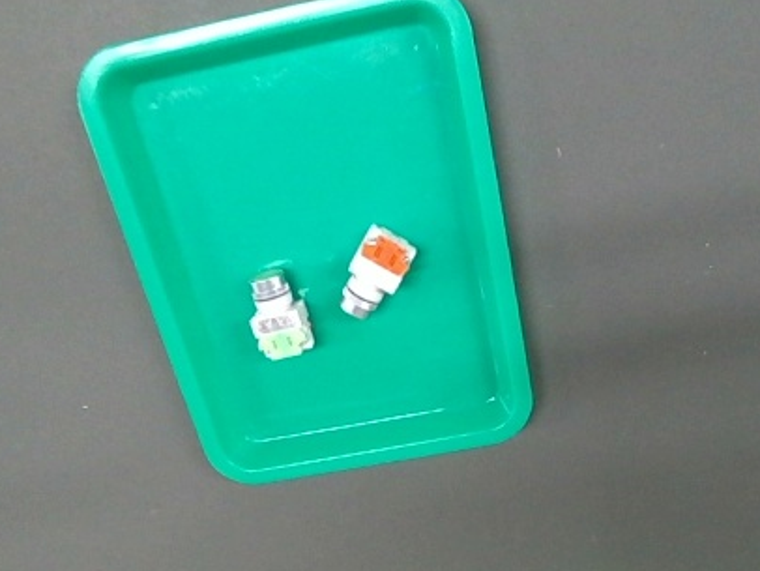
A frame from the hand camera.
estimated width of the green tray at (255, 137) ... 10.2 in
